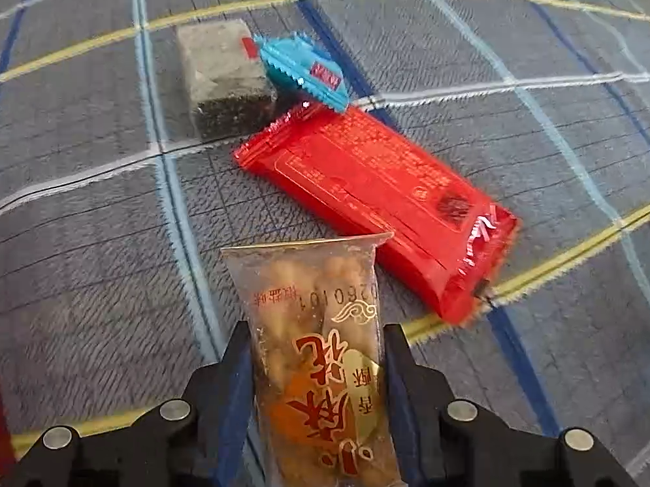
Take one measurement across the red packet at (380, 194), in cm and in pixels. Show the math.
Real size ~ 11.1 cm
Edges: (280, 118), (493, 279)
Size in pixels = sqrt((493 - 280)**2 + (279 - 118)**2) = 267 px
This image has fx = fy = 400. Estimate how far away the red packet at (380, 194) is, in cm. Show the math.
Distance = focal length * real size / size in pixels = 400 * 11.1 / 267 = 16.6 cm
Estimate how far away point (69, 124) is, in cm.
17.4
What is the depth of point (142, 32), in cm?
21.0
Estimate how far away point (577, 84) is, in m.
0.233
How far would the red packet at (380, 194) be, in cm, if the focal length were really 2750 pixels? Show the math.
Distance = focal length * real size / size in pixels = 2750 * 11.1 / 267 = 114.3 cm
